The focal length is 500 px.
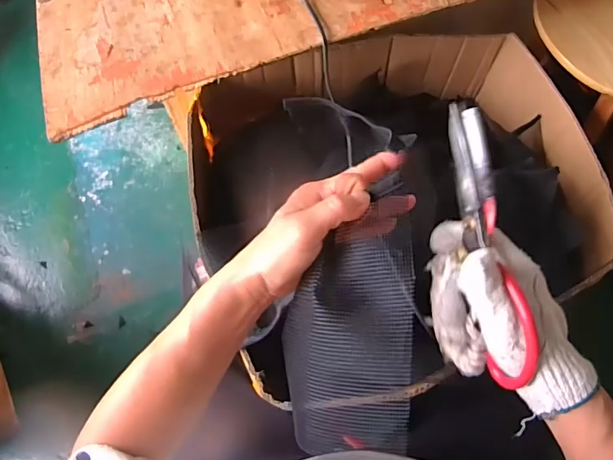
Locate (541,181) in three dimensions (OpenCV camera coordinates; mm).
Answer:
(295, -52, 578)

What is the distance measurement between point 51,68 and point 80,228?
0.822 meters

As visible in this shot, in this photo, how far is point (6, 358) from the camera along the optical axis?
1.129 meters

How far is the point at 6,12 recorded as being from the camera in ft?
5.186

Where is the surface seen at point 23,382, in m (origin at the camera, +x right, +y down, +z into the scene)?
(-0.721, 0.422, 1.109)

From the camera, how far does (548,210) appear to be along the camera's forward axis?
57.1 centimetres

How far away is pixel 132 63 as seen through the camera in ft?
1.705

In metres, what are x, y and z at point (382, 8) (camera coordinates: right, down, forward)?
(0.091, -0.255, 0.537)

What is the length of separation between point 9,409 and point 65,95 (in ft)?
3.159

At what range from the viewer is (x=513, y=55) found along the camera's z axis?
706 mm

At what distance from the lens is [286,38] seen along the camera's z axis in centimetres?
52.4

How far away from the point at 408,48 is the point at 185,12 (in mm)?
356

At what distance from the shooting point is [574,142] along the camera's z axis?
643 millimetres

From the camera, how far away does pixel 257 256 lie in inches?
13.93

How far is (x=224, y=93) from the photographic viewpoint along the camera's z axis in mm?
716
